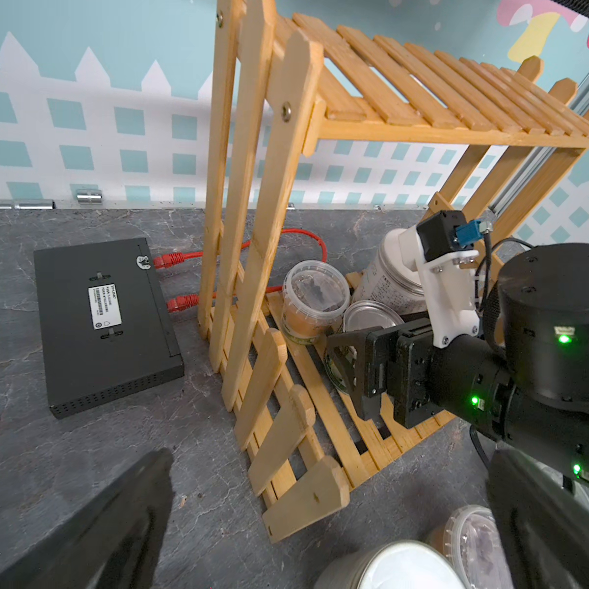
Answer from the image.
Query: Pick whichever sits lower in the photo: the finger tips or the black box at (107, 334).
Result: the finger tips
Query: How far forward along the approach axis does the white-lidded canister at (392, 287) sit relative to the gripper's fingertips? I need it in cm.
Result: 25.4 cm
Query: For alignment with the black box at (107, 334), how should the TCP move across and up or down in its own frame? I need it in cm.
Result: 19.8 cm left, 8.3 cm down
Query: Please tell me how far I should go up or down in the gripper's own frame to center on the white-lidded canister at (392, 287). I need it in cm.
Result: 7.4 cm down
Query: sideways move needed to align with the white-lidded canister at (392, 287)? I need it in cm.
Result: 7.1 cm right
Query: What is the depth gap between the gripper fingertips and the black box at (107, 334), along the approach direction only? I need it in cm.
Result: 18.4 cm
